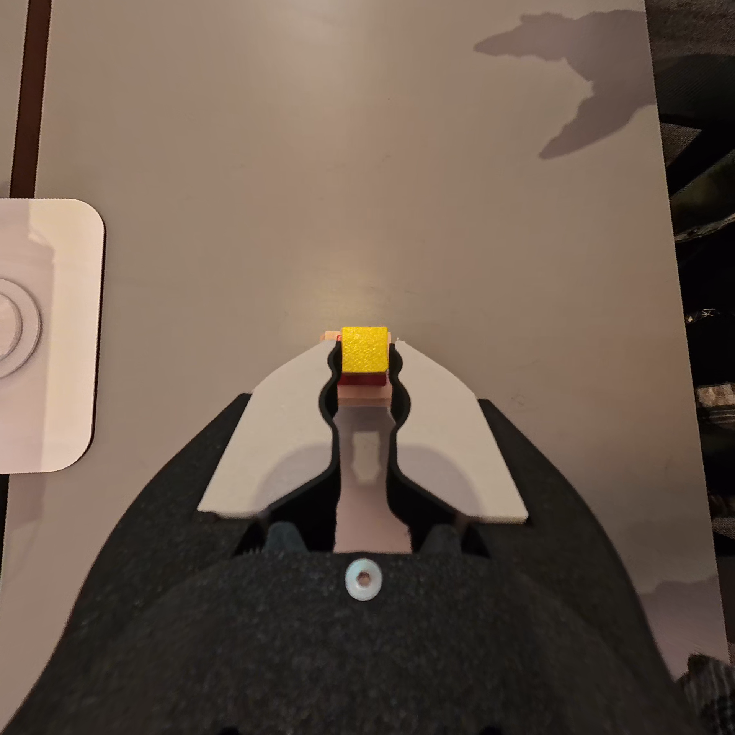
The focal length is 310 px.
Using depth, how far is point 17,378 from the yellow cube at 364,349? Estimated: 30.2 centimetres.
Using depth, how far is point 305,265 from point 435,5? Estimated: 29.5 centimetres.
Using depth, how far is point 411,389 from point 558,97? Estimated: 38.1 centimetres.
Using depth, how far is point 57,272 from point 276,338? Estimated: 18.8 centimetres.
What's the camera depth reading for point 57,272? I'd estimate 25.7 centimetres.
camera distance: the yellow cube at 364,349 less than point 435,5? Yes
